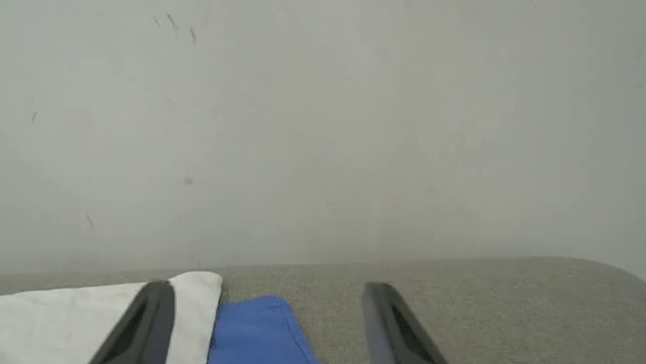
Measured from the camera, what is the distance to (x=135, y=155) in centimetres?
52.4

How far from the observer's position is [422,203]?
1.874 ft

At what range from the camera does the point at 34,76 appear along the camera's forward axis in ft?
1.58

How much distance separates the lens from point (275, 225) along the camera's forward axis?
0.57 m

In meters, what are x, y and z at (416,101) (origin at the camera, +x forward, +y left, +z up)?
(0.521, -0.092, 0.080)

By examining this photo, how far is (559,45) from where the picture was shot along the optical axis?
508 mm

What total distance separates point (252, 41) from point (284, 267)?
218 millimetres

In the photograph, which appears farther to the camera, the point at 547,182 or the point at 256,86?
the point at 547,182

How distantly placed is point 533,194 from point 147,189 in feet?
1.41

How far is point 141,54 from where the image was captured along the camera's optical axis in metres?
0.48

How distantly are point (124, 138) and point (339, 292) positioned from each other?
28.2 centimetres

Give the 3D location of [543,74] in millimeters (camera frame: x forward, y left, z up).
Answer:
(519, -212, 103)

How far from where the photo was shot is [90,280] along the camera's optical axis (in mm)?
427

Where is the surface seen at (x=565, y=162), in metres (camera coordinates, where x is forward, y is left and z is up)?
(0.560, -0.255, 0.020)

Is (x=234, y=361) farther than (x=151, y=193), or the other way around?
(x=151, y=193)

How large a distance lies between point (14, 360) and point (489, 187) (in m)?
0.48

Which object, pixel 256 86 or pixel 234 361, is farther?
pixel 256 86

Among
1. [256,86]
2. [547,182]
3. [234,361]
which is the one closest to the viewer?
[234,361]

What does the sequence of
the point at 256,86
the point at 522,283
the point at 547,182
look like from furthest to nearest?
the point at 547,182, the point at 256,86, the point at 522,283

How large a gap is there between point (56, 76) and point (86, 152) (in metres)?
0.08

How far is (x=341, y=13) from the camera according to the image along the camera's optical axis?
0.48 m

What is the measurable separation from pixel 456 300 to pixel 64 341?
306 millimetres

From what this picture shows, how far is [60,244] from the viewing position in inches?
22.25
